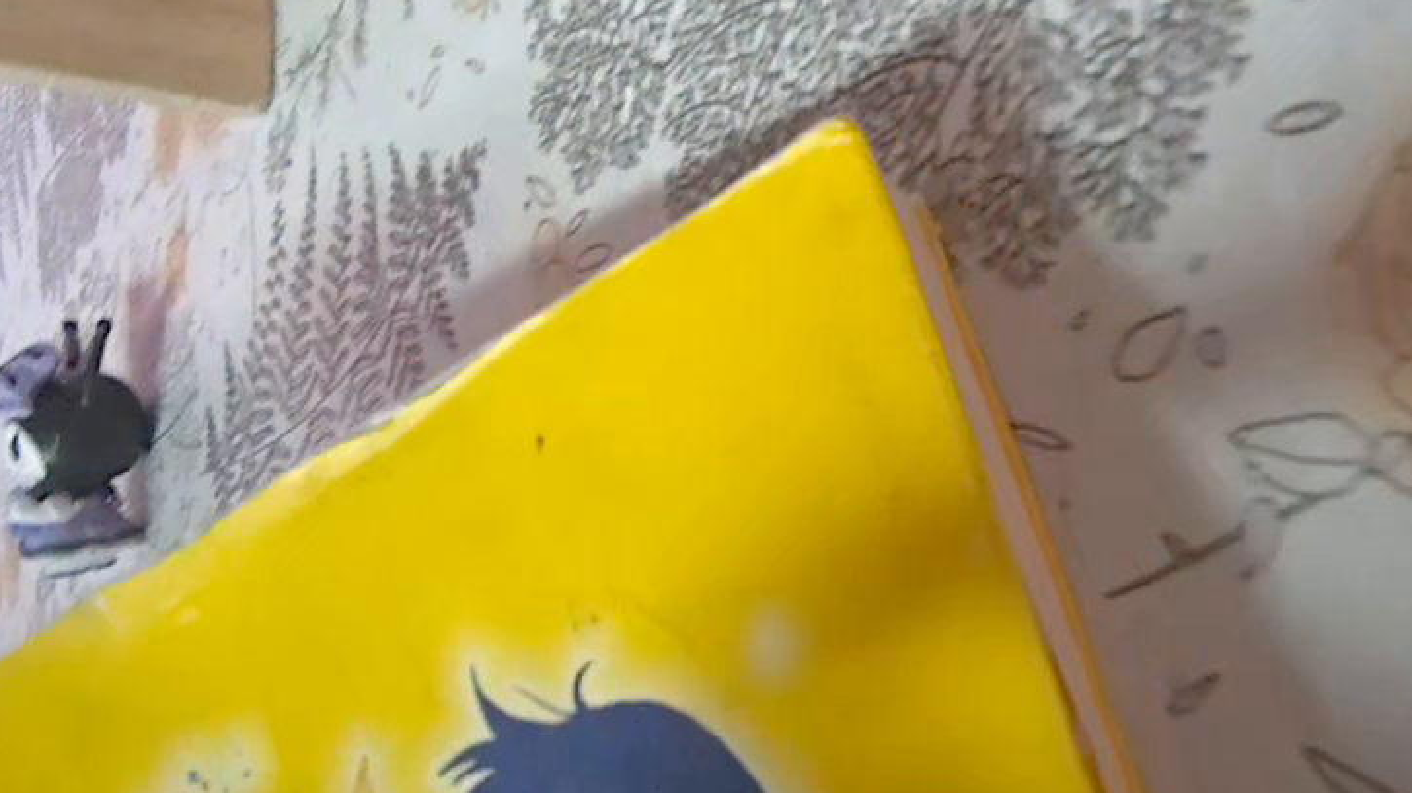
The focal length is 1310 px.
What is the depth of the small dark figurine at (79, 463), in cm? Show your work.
True span: about 5.2 cm
Edges: (58, 344), (95, 545)
Span in pixels = sqrt((95 - 58)^2 + (545 - 344)^2) = 204 px
Depth = focal length * true span / span in pixels = 1310 * 5.2 / 204 = 33.4 cm
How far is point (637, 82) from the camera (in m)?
0.18
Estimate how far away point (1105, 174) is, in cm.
12.0
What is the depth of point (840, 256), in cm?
11.6
